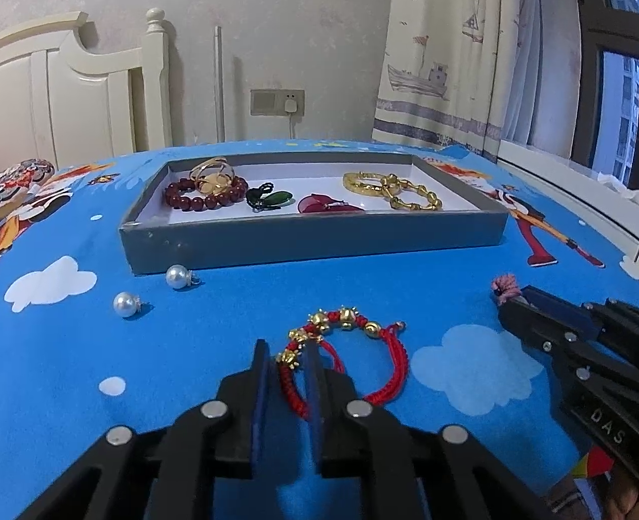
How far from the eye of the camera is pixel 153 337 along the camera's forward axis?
131 mm

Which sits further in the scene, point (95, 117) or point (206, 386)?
point (95, 117)

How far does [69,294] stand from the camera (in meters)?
0.15

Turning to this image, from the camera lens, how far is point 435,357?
13.6 cm

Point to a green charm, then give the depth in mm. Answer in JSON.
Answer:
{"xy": [271, 197], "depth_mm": 261}

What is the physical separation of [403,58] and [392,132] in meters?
0.21

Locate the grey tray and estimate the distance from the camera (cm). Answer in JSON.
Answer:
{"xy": [314, 244], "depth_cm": 19.3}

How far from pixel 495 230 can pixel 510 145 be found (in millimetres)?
396

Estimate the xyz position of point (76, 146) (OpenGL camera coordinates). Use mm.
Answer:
(-798, 396, -762)

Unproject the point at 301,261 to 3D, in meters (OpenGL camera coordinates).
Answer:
(-0.012, -0.001, -0.197)

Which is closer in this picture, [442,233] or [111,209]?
[442,233]

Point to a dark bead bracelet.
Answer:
[205, 193]

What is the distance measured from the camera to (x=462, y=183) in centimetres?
28.6

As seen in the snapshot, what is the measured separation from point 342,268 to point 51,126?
3.713ft

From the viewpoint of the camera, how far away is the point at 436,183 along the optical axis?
32.3 centimetres

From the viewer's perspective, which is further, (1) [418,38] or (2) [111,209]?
(1) [418,38]

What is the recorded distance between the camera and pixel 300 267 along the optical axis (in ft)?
0.63

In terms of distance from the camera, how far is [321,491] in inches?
3.20

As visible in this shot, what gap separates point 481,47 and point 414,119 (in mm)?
273

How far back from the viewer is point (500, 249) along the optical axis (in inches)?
9.41

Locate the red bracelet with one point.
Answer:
(342, 353)
